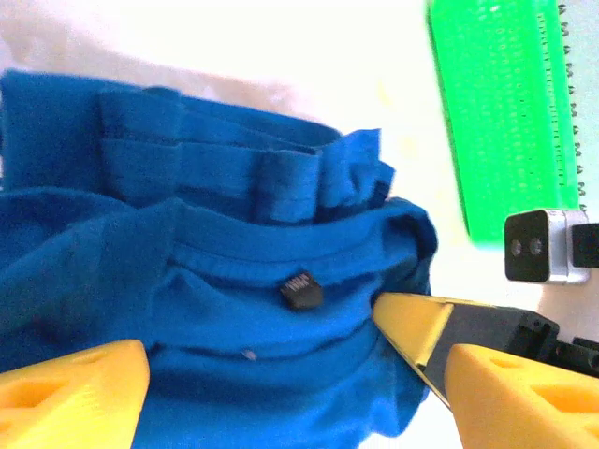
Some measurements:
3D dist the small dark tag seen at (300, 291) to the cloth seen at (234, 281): 1 inch.
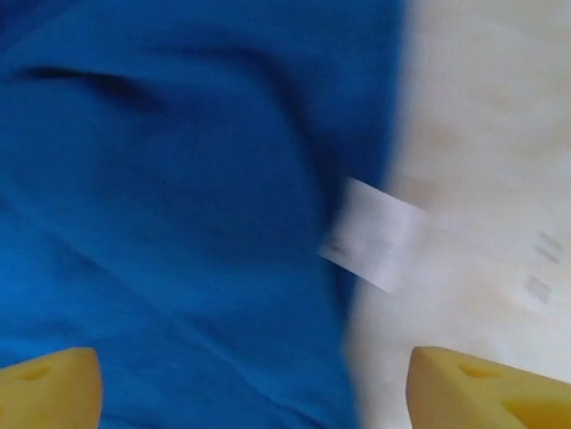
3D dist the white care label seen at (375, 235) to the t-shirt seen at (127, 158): 4 inches.
